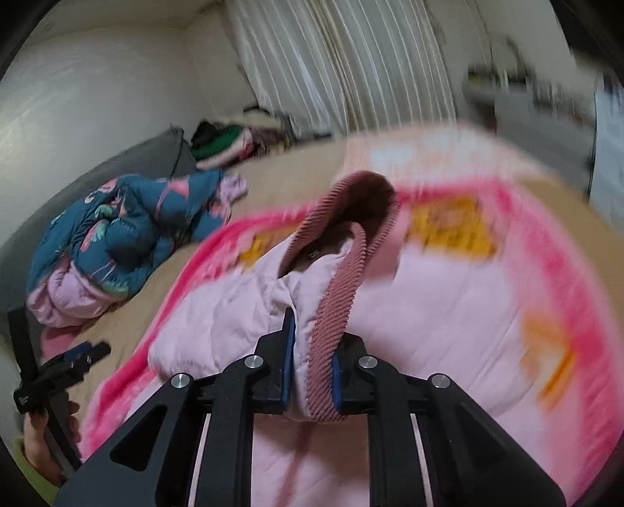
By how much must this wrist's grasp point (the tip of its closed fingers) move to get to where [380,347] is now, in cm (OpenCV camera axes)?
(7.4, 6.2, 10.6)

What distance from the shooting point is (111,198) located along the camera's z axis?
760mm

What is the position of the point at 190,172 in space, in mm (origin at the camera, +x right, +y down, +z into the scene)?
(-1042, -724, 1817)

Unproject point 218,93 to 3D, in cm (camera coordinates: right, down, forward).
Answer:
(-112.4, -198.6, 227.2)

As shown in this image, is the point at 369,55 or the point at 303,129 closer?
the point at 369,55

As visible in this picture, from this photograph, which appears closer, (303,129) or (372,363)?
(372,363)

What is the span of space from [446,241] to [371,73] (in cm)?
240.7

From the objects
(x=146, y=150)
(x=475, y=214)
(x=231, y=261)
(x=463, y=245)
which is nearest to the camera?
(x=463, y=245)

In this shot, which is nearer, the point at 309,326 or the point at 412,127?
the point at 309,326

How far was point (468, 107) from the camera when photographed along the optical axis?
72.40 inches

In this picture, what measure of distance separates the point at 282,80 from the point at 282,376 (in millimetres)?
2828

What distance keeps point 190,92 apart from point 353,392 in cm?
313.3

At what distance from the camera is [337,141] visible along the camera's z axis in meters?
1.421

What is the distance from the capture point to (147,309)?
585 millimetres

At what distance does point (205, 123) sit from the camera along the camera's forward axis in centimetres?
186.9

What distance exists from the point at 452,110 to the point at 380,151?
1.864 m

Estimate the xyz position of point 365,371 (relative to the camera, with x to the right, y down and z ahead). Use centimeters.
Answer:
(1.8, 3.8, 7.2)

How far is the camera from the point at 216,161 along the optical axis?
6.066 ft

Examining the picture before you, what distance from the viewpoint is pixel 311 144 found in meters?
1.539

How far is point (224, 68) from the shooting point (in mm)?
2071

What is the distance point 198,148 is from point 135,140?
0.624 metres

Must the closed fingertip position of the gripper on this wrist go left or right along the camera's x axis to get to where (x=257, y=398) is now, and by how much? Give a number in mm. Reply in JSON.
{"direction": "left", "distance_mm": 17}

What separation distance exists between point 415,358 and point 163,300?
659mm

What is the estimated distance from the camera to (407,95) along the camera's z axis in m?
1.977

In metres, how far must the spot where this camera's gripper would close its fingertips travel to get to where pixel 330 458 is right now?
0.170

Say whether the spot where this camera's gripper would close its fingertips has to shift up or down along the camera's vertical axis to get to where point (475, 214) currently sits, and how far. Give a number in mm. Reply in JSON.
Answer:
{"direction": "up", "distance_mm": 124}

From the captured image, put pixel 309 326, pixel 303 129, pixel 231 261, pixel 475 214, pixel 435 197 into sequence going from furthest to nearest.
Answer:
pixel 303 129, pixel 231 261, pixel 435 197, pixel 475 214, pixel 309 326
